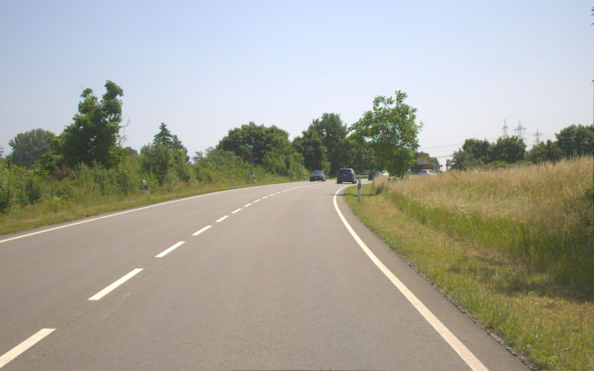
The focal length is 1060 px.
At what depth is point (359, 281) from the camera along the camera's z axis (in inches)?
555

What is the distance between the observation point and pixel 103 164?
5610cm

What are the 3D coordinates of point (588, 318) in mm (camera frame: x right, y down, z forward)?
(3030, 1400, 10947)

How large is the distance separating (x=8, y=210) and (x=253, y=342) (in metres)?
22.8

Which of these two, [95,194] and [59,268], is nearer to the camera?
[59,268]

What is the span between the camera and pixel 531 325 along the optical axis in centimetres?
1024

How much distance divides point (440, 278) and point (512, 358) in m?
6.43

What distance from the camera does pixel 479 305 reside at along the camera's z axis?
1163 centimetres

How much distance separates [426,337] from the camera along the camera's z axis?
9511mm

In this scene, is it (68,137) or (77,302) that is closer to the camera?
(77,302)

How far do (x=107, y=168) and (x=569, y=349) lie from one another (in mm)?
43409

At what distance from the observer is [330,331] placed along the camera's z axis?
9.82 meters

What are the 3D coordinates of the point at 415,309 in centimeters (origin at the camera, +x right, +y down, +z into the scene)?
(133, 139, 1166)

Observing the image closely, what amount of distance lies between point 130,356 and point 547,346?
3.56 m

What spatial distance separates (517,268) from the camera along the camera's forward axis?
17.0 metres

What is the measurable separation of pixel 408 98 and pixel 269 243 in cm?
4299

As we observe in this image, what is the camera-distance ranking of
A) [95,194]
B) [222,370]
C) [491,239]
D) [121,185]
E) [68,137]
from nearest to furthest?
[222,370], [491,239], [95,194], [121,185], [68,137]

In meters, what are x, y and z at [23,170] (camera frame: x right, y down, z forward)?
(-9.63, -0.39, 37.52)

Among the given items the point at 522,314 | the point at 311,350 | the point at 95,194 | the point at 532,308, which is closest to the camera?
the point at 311,350

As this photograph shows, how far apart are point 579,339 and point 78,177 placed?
3707 centimetres

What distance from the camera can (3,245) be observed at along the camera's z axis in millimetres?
19420

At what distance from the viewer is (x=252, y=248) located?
1952 centimetres

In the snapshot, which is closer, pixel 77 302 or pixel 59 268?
pixel 77 302
